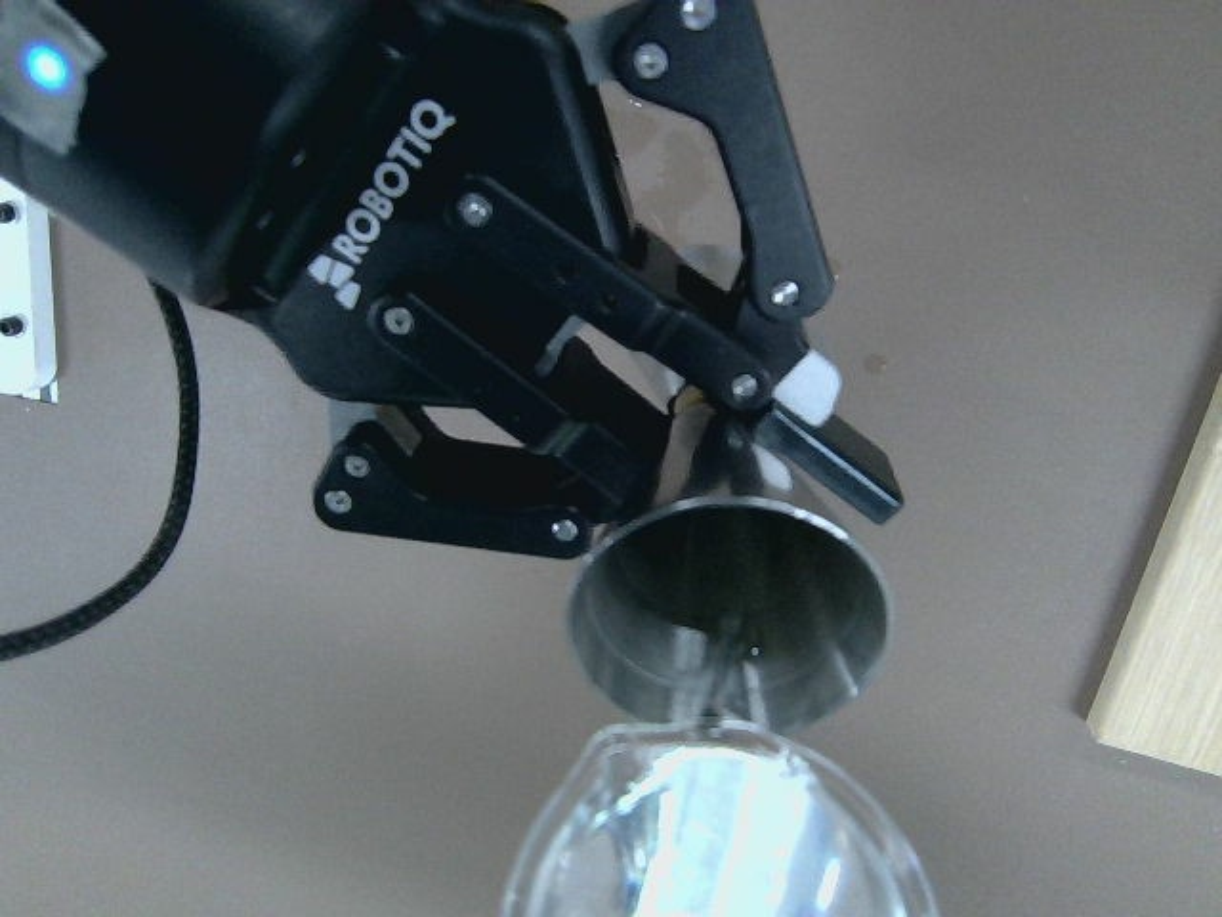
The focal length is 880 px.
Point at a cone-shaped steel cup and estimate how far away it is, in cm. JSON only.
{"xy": [659, 619], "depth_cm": 16.1}
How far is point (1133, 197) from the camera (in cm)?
34.6
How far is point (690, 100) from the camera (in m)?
0.147
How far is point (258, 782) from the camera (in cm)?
53.0
